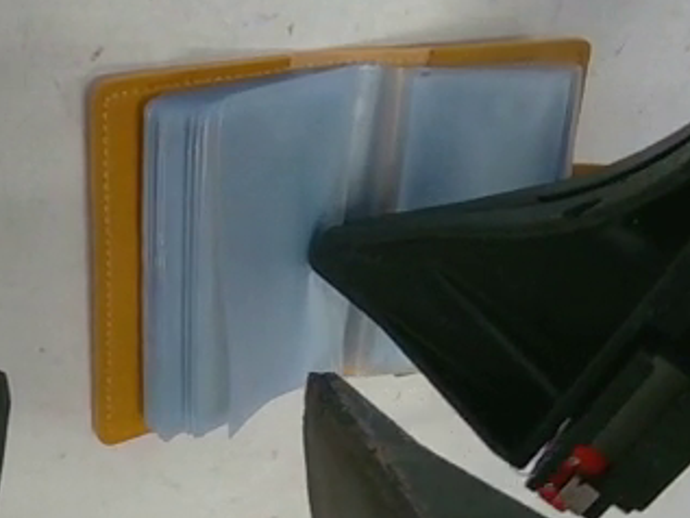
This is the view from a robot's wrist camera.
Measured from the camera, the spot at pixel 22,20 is 20.4 cm away.
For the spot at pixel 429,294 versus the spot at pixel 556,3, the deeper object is the spot at pixel 556,3.
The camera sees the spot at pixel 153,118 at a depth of 23.0 cm.
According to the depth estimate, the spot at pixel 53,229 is 22.7 cm from the camera.
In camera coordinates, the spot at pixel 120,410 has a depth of 26.0 cm.
